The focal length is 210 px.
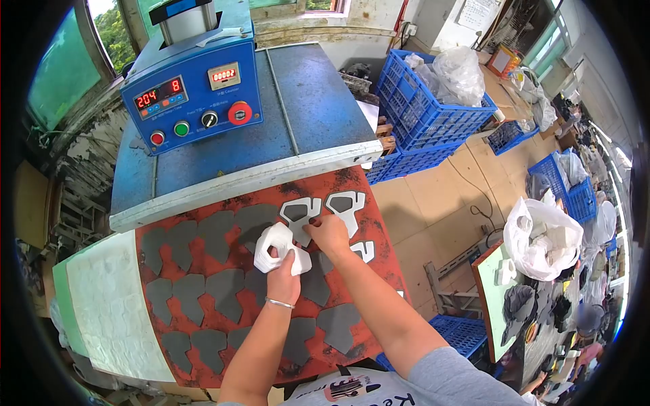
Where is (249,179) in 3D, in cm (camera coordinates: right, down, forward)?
(-15.6, -3.2, 38.3)

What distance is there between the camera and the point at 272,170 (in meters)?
0.395

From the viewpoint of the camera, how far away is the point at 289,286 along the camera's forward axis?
0.366m

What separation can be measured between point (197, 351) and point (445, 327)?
1.334 meters

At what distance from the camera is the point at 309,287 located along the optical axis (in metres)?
0.446

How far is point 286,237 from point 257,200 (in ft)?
0.442

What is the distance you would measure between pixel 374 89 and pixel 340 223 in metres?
1.086

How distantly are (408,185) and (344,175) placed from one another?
3.717 ft

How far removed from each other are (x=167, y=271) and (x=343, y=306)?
455mm

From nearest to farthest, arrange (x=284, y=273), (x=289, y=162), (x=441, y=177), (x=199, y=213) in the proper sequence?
(x=284, y=273)
(x=289, y=162)
(x=199, y=213)
(x=441, y=177)

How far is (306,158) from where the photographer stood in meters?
0.415

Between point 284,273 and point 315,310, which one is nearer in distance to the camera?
point 284,273

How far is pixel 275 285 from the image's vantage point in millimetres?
354

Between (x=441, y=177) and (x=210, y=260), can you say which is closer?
(x=210, y=260)

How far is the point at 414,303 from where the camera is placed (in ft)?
4.061

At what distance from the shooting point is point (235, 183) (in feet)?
1.239

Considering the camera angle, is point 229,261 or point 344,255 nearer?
point 344,255

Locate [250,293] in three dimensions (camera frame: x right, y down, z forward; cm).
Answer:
(-18.2, 22.2, 41.2)

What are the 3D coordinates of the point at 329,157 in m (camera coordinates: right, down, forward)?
(-0.001, -0.078, 0.425)

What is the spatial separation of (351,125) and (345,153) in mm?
84

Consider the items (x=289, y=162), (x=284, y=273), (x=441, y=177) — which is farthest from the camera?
(x=441, y=177)

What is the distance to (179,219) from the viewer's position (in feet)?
1.437

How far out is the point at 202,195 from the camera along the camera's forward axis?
1.175 feet
